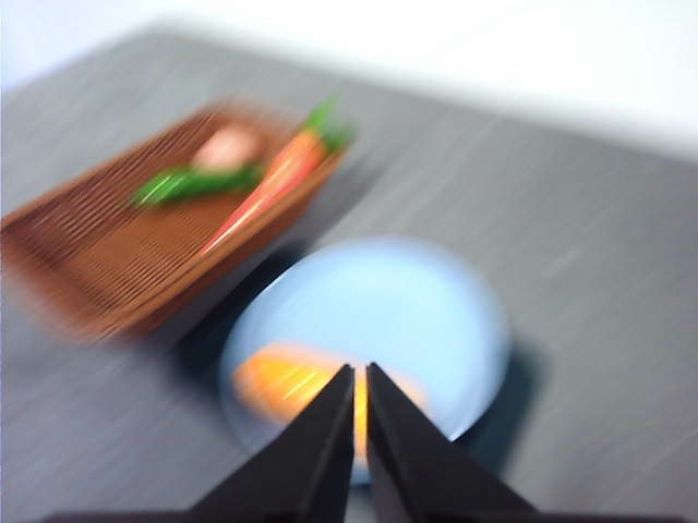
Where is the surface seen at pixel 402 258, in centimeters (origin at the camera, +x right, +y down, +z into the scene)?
(4.3, -0.1, 46.8)

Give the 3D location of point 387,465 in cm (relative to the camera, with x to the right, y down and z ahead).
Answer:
(0.5, 3.5, 8.4)

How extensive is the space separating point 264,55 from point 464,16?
0.40 metres

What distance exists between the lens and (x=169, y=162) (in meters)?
0.56

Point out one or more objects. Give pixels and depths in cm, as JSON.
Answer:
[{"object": "plate", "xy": [414, 306], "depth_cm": 43.1}, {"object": "corn", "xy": [286, 379], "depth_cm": 34.2}]

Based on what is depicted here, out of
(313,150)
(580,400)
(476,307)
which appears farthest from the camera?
(313,150)

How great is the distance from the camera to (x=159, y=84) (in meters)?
0.81

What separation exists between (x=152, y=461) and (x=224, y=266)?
0.581 ft

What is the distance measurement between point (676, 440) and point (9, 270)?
0.58 m

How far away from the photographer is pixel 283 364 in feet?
1.18

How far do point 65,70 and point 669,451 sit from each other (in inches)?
39.72

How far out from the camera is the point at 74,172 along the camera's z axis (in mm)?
621

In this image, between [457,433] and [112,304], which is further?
[112,304]

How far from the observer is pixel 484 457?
13.56 inches

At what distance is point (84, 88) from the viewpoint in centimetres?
80.8

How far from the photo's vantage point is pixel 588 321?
0.44m

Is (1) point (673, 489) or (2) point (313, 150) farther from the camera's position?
(2) point (313, 150)

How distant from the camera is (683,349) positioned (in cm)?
41.6
